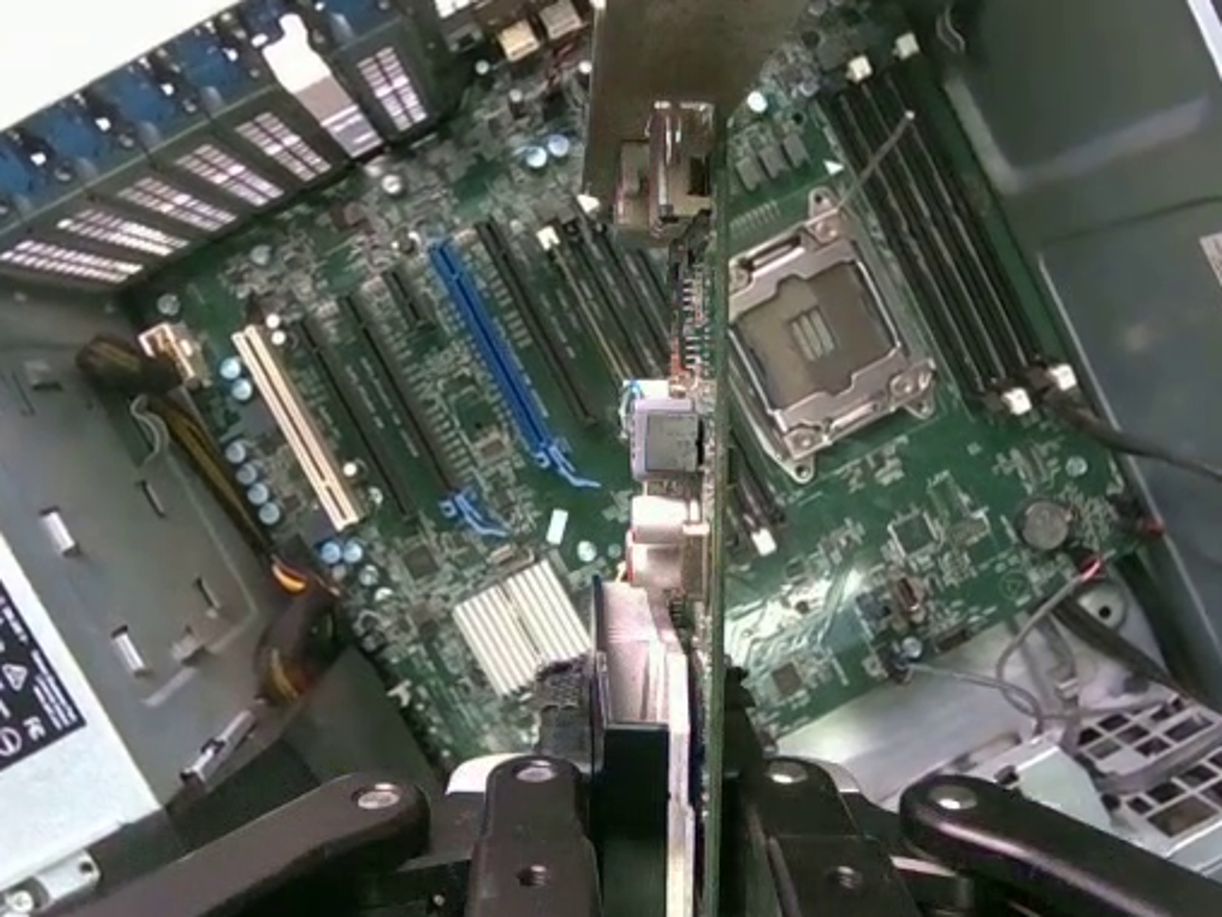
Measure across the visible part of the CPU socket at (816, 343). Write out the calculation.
Physical size ≈ 8.4 cm
Opposite edges: (759, 246), (865, 426)
Size in pixels = √((865 − 759)² + (426 − 246)²) = 209 px
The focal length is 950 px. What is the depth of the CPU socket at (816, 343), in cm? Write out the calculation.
Depth = focal length × physical size ÷ size in pixels = 950 × 8.4 ÷ 209 = 38.2 cm
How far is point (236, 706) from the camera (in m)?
0.302
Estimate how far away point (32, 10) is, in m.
0.380
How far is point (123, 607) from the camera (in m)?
0.272
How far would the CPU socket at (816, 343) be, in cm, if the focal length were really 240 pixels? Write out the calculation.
Depth = focal length × physical size ÷ size in pixels = 240 × 8.4 ÷ 209 = 9.6 cm
